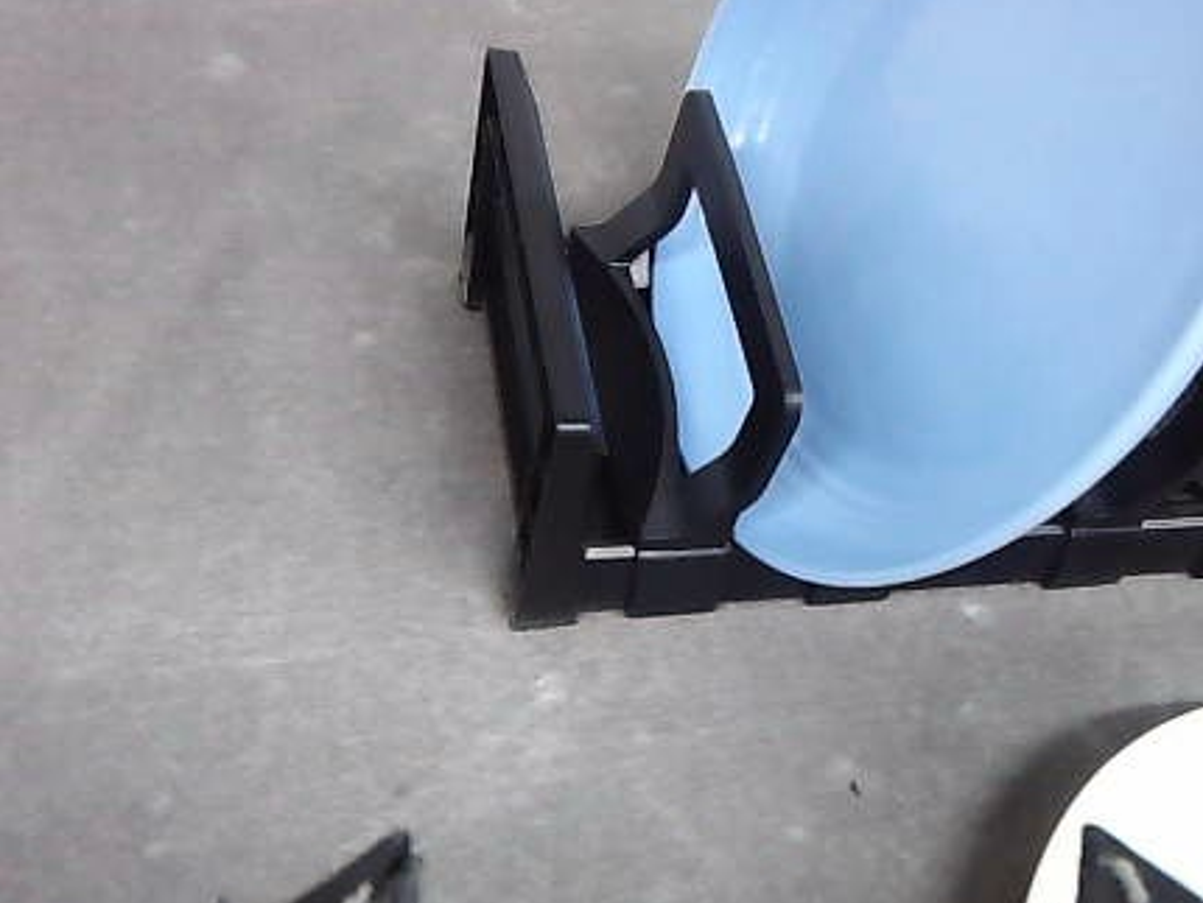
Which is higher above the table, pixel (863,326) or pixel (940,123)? Pixel (940,123).
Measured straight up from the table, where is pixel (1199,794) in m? Approx. 0.015 m.
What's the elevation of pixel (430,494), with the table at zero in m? Approx. 0.000 m.
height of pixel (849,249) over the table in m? Approx. 0.059 m.
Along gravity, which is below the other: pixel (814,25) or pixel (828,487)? Pixel (828,487).
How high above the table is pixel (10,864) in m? Approx. 0.000 m.
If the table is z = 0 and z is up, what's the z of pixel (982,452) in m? Approx. 0.078 m.
